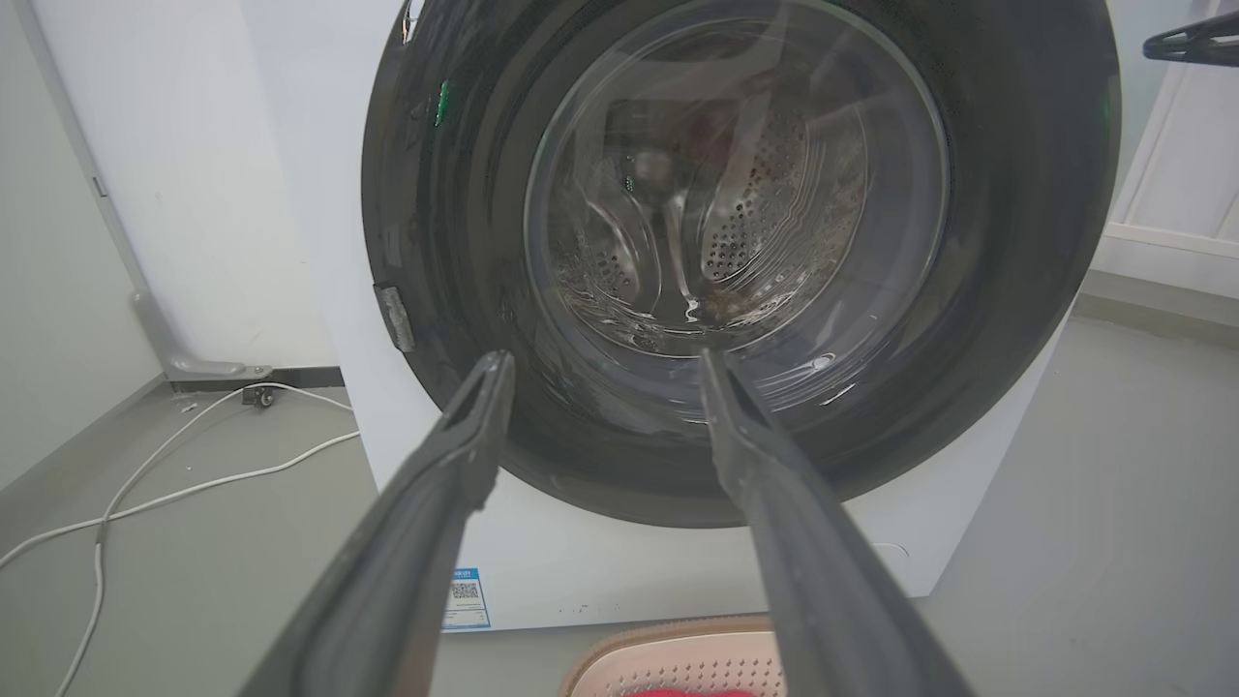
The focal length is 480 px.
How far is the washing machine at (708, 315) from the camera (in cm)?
34.8
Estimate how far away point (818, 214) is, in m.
0.382
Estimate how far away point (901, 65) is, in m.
0.285
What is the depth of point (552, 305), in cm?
36.6
